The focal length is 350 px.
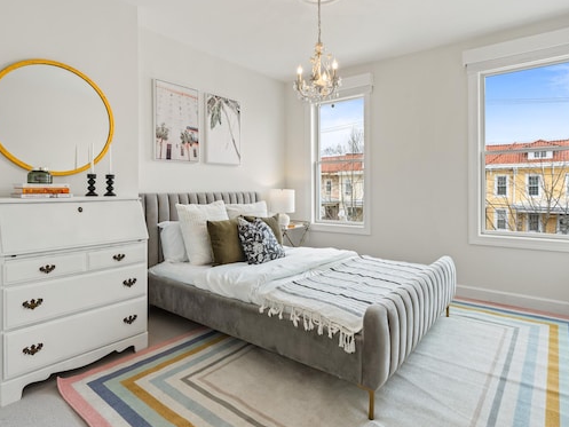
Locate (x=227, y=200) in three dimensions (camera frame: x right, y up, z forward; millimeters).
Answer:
(-656, 145, 4007)

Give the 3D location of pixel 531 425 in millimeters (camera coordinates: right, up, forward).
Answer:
(1204, -1031, 1706)

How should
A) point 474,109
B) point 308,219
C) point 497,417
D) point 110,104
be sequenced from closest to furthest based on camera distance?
point 497,417 < point 110,104 < point 474,109 < point 308,219

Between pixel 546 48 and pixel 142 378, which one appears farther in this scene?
pixel 546 48

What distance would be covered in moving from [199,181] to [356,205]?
1.99m

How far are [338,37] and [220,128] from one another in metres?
1.59

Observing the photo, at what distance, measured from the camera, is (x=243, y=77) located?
4.32 metres

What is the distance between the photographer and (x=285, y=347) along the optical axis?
210 cm

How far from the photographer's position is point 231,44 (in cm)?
365

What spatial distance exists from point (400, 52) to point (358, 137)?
3.49 feet

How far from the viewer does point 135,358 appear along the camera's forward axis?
239 centimetres

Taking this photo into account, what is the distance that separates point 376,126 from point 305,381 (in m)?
3.07

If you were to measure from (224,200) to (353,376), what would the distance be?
259 cm

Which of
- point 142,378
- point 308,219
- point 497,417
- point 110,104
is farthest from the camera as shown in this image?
point 308,219

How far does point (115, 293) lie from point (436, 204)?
3211mm

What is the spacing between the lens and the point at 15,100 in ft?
7.53

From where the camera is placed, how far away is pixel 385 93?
4.08m

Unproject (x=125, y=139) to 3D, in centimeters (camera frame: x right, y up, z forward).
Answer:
(-132, 62, 290)

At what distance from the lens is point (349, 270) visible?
2.73 m

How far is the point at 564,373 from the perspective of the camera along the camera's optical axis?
85.4 inches

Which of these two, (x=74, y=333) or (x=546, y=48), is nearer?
(x=74, y=333)

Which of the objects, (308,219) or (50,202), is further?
(308,219)

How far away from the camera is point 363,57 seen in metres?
4.02
